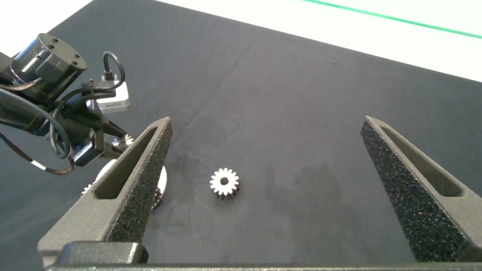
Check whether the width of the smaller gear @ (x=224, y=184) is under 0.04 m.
Nope

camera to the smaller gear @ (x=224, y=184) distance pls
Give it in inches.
17.8

